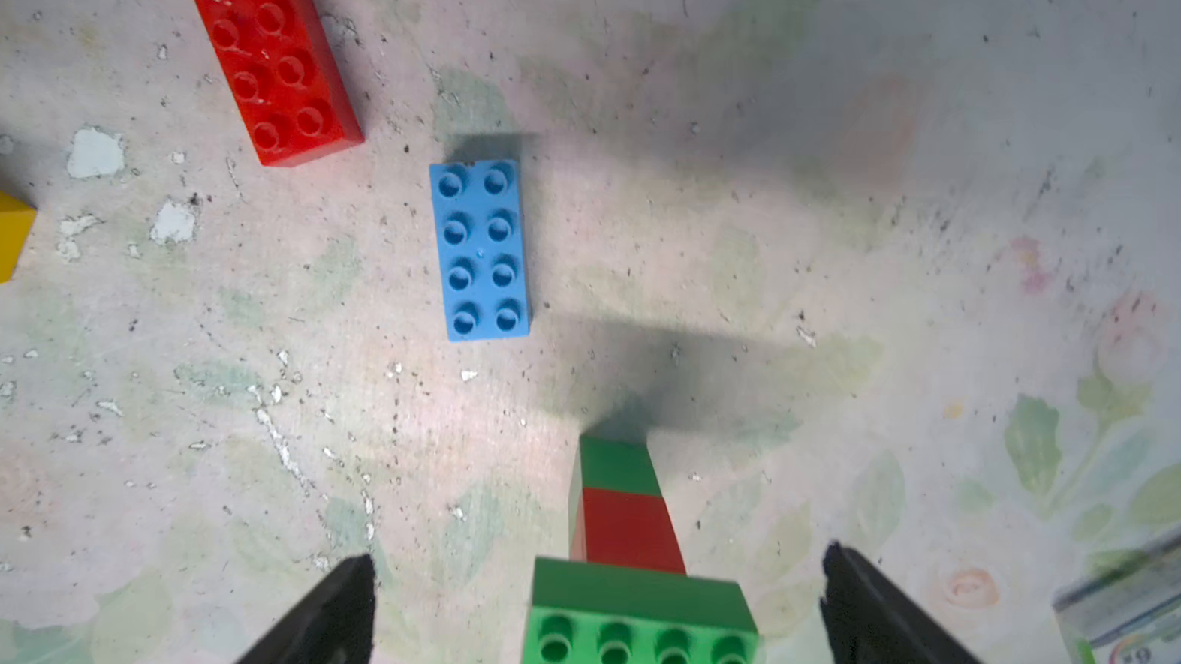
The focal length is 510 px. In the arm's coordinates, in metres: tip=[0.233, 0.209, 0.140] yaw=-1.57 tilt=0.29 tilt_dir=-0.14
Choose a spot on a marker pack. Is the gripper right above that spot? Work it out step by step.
Marker pack: pixel (1176, 623)
Going straight down, the gripper lands at: (575, 348)
Offset right in the picture ≈ 0.299 m
Offset up in the picture ≈ -0.128 m
Picture right, in the arm's axes = (cos(yaw), sin(yaw)) = (cos(-1.57), sin(-1.57)) = (0.001, -1.000)
Picture up, in the arm's axes = (-sin(yaw), cos(yaw)) = (1.000, 0.001)
Move = offset right × picture right + offset up × picture up = 0.299 × (0.001, -1.000) + (-0.128) × (1.000, 0.001) = (-0.128, -0.299) m
Target = tip + move = (0.233, 0.209) + (-0.128, -0.299) = (0.105, -0.090) m
Length of the move = √((-0.128)² + (-0.299)²) = 0.325 m
Lined up (within 0.02 m)? 0.325 ≥ 0.02, so no
